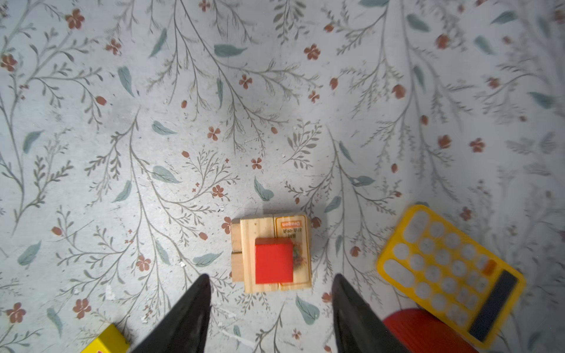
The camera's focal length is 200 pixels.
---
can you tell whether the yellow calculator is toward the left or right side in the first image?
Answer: right
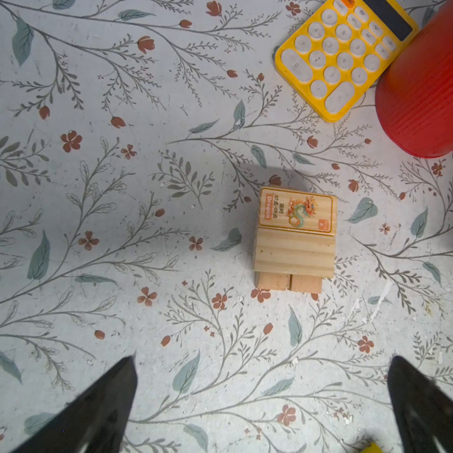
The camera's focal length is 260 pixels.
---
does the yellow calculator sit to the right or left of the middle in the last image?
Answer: right
